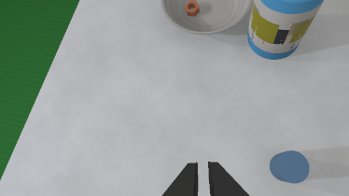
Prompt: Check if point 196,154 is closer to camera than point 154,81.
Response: yes

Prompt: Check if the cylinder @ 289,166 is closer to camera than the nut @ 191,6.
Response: yes

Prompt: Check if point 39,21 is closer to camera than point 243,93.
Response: no

